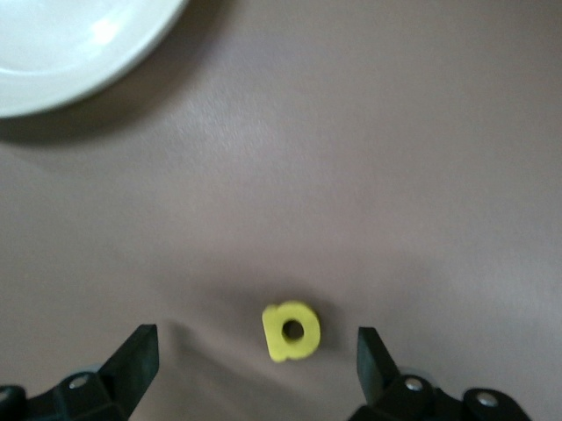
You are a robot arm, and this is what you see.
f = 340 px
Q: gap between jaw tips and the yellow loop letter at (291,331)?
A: The gap between the jaw tips and the yellow loop letter at (291,331) is about 1.6 cm.
